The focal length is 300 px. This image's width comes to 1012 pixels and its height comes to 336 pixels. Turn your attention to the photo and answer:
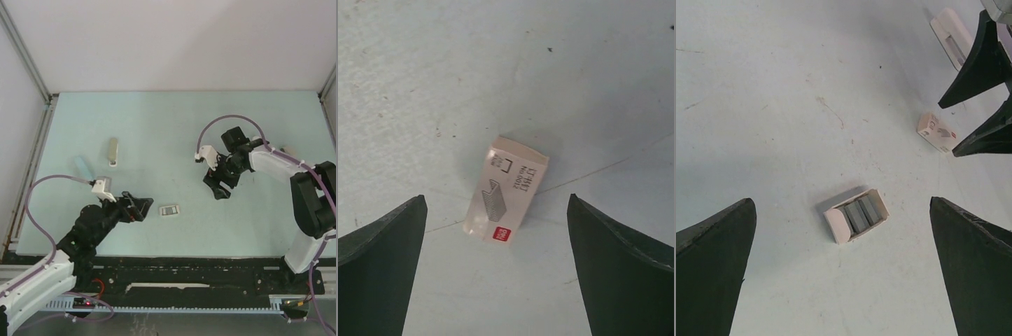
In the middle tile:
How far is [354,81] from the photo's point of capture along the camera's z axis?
6.21 inches

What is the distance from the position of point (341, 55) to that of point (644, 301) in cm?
16.9

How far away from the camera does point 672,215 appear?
17.2 cm

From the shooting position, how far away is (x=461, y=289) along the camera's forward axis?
8.16 inches

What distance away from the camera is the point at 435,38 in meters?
0.146

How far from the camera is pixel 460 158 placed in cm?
17.0

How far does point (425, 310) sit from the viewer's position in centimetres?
21.9

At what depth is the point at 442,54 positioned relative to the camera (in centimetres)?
14.9

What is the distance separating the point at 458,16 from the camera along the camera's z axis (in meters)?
0.141

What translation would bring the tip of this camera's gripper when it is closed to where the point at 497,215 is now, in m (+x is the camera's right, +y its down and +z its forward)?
(0.001, 0.008, 0.010)

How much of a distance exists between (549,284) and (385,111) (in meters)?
0.147

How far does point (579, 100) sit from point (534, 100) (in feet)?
0.073

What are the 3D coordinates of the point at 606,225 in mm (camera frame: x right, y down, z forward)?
(34, 19, 102)

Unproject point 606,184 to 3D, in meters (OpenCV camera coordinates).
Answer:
(0.055, 0.009, 0.168)

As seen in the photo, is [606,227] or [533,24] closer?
[606,227]

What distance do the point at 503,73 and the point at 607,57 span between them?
50mm

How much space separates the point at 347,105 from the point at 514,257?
133 millimetres

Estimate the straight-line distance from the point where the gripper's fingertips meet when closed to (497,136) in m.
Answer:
0.037

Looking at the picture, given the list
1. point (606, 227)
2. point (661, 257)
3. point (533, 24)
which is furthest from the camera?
point (533, 24)

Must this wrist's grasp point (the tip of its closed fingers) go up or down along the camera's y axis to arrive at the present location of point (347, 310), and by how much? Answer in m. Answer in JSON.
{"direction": "down", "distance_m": 0.017}

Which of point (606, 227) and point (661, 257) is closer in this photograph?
point (661, 257)

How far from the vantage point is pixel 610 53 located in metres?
0.142

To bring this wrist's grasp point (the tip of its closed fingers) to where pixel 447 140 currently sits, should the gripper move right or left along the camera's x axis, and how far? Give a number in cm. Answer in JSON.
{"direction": "left", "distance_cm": 2.7}

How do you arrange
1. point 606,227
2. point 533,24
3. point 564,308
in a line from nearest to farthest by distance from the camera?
1. point 606,227
2. point 533,24
3. point 564,308

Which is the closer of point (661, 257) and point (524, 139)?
point (661, 257)

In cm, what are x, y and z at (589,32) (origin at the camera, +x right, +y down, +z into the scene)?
(3.9, -6.2, 13.9)

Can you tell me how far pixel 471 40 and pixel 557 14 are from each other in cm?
4.2
